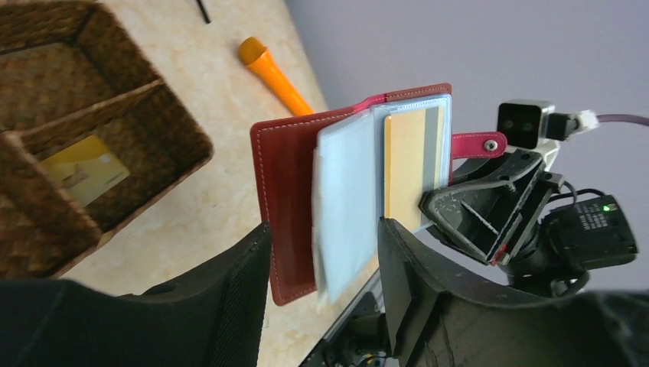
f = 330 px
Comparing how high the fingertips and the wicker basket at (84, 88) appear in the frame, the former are lower.
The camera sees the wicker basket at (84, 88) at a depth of 36 centimetres.
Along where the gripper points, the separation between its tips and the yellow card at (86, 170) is 14 centimetres.
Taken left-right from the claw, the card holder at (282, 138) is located 2 centimetres left.
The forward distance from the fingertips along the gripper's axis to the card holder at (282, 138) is 4 centimetres.
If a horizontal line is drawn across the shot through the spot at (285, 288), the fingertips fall above it.
